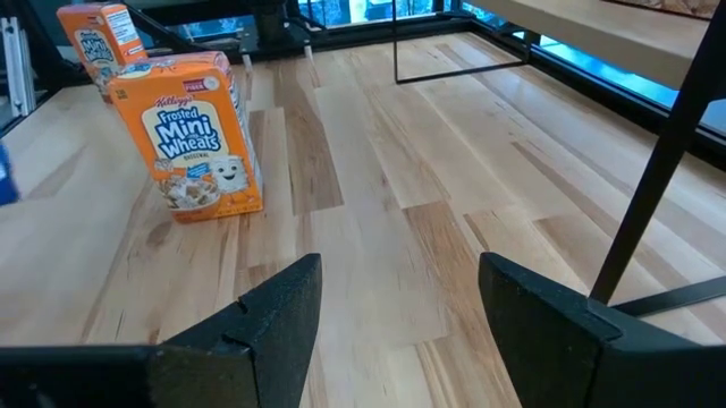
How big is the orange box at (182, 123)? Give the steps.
Physical size ≈ 12.7 cm
Edges: (166, 57), (206, 218)
Apparent size = √((206 - 166)² + (218 - 57)²) = 166 px
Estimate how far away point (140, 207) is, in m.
0.332
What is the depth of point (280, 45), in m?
0.641
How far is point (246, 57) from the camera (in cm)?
62.4
